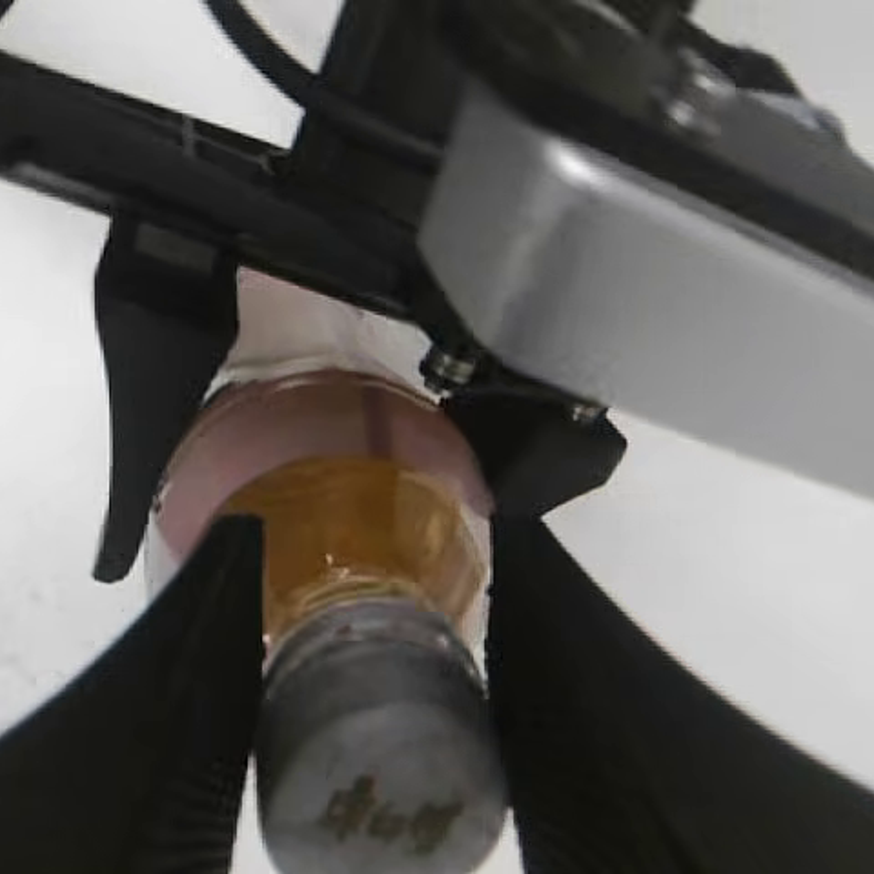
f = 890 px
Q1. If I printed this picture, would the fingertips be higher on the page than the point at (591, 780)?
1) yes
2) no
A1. 1) yes

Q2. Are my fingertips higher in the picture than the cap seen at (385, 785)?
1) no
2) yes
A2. 2) yes

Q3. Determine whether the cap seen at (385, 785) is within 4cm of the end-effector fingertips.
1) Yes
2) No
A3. 1) Yes

